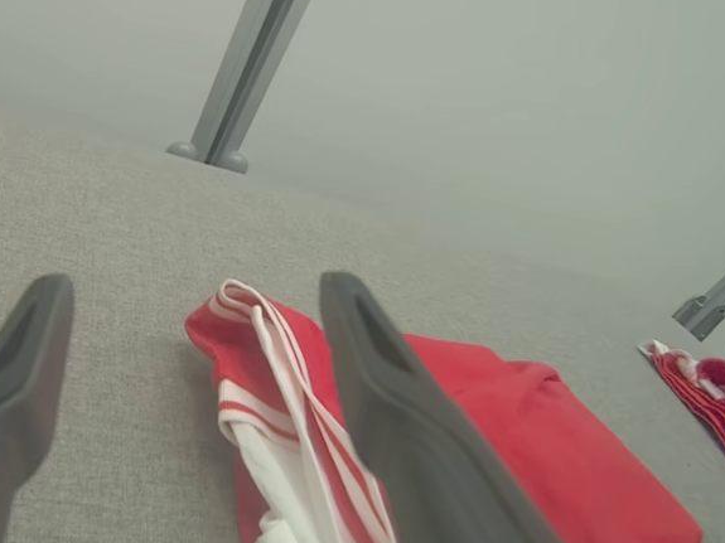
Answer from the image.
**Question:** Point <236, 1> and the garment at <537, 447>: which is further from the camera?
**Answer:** point <236, 1>

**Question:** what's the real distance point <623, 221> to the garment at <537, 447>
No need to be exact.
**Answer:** 0.87 meters

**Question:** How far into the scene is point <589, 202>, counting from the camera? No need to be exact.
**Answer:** 1.02 meters

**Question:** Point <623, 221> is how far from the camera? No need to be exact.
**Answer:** 1.07 meters

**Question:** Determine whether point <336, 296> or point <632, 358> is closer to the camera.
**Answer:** point <336, 296>

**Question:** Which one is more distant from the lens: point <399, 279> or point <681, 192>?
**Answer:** point <681, 192>

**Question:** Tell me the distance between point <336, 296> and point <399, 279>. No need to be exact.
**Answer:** 0.34 meters

